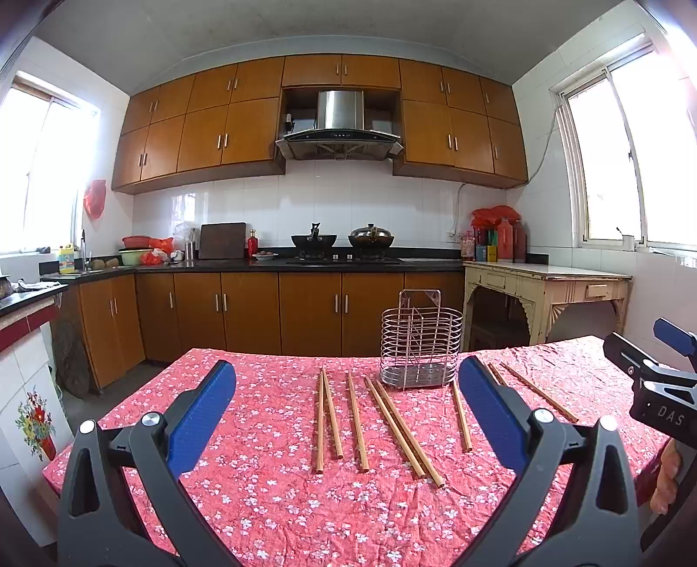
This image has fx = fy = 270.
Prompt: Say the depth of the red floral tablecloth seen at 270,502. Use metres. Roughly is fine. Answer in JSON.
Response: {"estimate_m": 0.2}

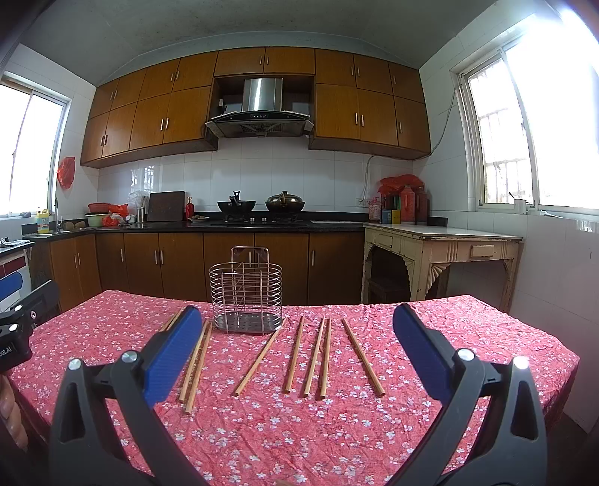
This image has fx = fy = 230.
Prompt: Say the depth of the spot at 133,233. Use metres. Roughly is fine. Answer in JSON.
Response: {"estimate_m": 1.5}

